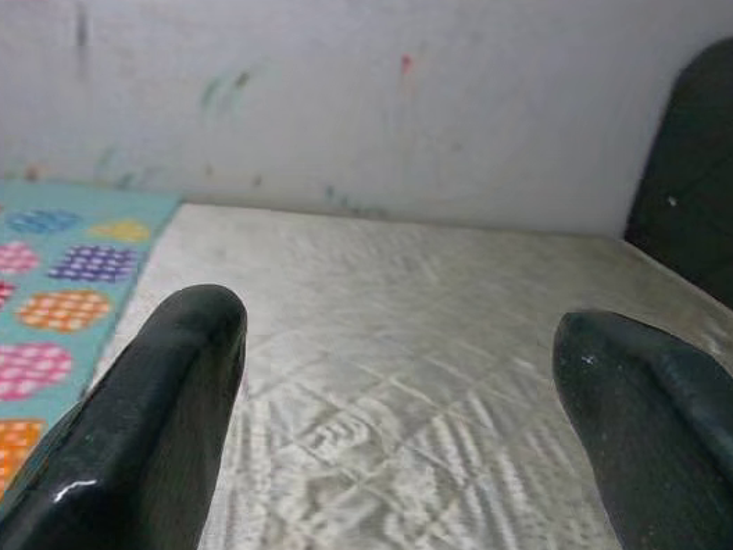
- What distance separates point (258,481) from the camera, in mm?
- ~584 mm.
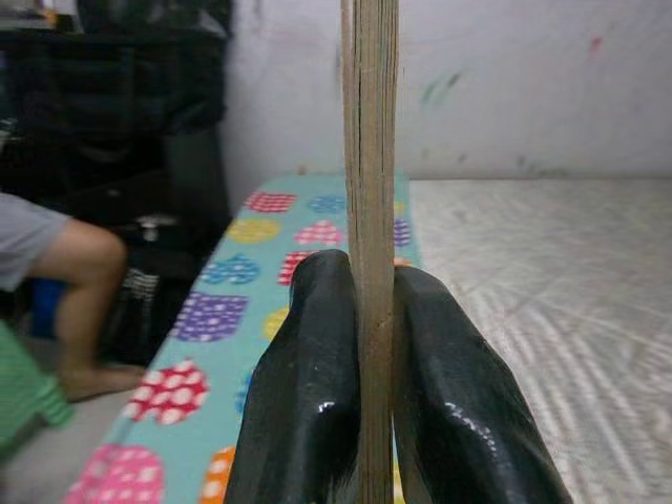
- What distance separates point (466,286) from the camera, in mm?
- ~806 mm.
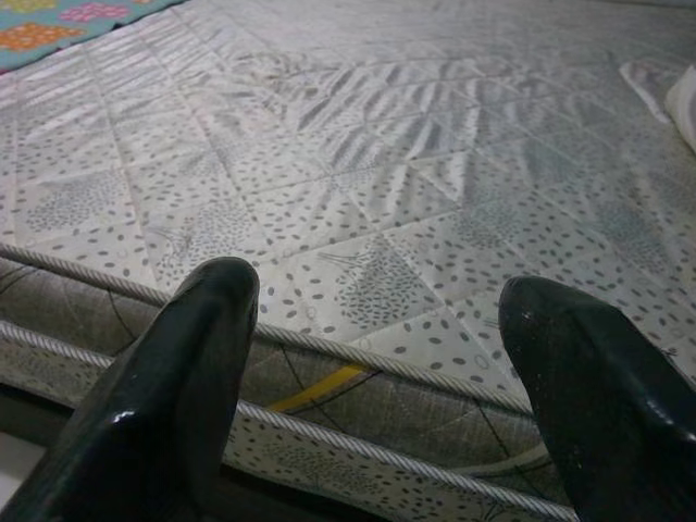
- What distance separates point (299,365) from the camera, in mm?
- ~307 mm.
